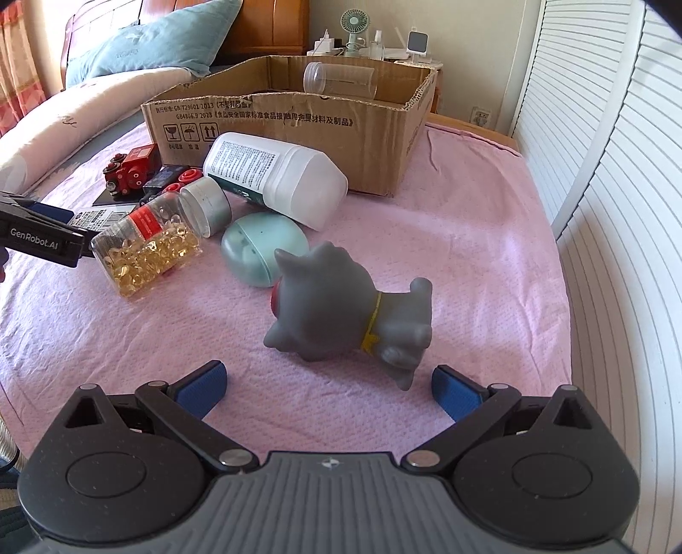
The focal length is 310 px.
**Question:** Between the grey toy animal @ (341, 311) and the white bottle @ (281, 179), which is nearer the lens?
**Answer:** The grey toy animal

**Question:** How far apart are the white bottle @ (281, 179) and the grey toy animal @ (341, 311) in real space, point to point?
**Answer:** 89 millimetres

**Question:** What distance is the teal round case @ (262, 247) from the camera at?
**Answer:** 177 millimetres

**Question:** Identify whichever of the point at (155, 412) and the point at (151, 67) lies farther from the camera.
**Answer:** The point at (151, 67)

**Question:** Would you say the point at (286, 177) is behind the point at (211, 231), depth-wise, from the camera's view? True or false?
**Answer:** False

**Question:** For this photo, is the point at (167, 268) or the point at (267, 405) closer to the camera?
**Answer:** The point at (267, 405)

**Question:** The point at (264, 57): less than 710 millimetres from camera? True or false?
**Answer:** True

